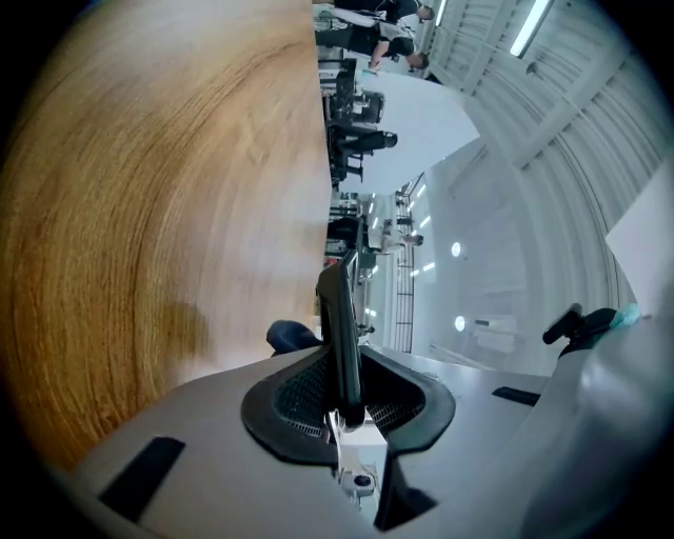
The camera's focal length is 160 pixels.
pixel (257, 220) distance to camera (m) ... 0.22
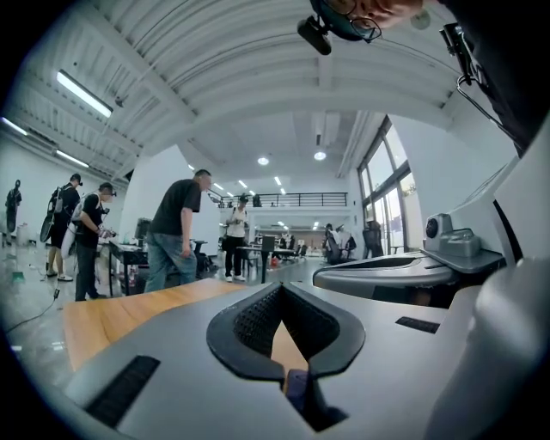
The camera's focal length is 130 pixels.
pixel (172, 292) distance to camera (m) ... 0.58
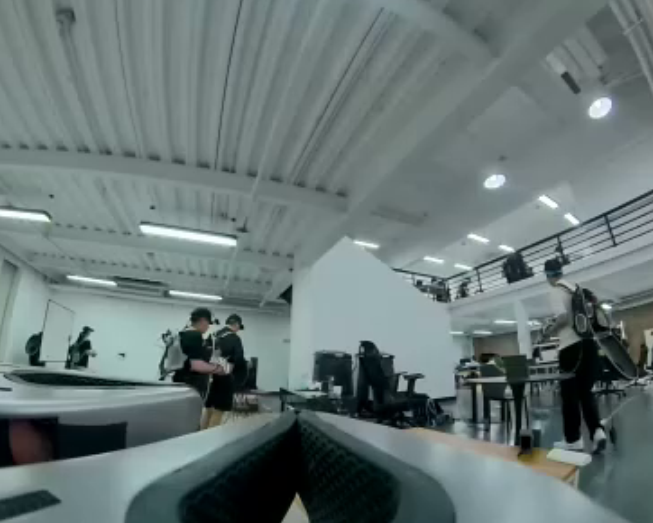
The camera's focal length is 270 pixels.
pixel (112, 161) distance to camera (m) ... 2.02
